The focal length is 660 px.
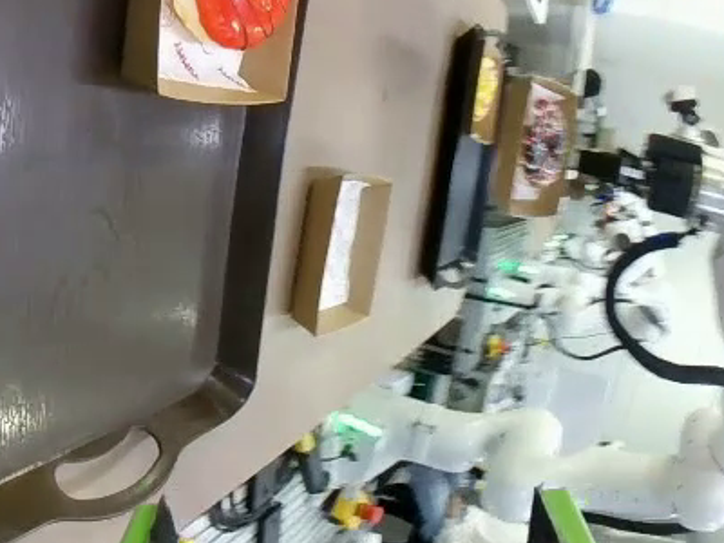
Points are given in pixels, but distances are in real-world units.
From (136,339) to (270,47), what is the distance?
19.9 centimetres

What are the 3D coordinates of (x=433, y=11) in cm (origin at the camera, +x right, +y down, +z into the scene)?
(8.7, -31.5, 75.1)

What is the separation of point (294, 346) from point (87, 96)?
345 mm

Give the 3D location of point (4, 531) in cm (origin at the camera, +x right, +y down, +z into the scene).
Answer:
(-17.6, 12.6, 27.1)

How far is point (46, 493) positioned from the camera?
30.6cm

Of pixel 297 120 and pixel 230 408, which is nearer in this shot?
pixel 230 408

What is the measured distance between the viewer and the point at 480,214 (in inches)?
45.62

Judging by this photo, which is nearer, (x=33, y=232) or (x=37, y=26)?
(x=37, y=26)

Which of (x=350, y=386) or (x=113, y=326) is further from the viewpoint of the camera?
(x=350, y=386)

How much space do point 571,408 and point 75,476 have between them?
2505mm

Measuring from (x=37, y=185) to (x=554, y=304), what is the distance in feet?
8.830

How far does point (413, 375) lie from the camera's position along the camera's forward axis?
2924 millimetres

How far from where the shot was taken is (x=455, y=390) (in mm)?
2933

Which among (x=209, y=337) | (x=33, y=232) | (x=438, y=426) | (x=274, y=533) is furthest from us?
(x=438, y=426)

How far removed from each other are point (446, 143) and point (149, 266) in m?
0.606

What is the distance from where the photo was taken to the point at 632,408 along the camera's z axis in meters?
4.022

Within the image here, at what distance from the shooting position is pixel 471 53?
850 mm

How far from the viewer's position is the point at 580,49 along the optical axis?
3.489 metres

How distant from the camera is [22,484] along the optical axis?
299 mm

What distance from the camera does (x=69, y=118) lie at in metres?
0.289

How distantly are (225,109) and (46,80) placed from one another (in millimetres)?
151

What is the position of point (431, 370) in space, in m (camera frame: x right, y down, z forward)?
(0.301, 0.424, 2.796)

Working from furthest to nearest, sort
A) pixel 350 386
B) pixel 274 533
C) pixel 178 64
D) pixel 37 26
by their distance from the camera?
pixel 274 533, pixel 350 386, pixel 178 64, pixel 37 26
